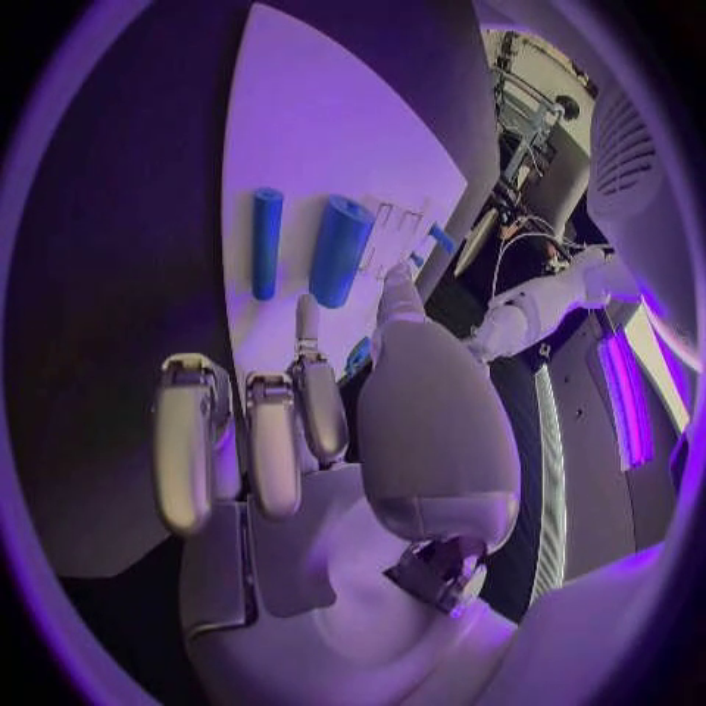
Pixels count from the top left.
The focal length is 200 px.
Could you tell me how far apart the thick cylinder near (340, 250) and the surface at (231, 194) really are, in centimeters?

6.6 cm.

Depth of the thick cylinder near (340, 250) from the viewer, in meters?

0.116 m.

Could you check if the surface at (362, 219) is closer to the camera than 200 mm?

Yes.

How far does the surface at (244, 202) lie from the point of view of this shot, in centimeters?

7.7 cm.

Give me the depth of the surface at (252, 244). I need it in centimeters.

8.7 cm.

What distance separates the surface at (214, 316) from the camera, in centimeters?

10.7 cm.

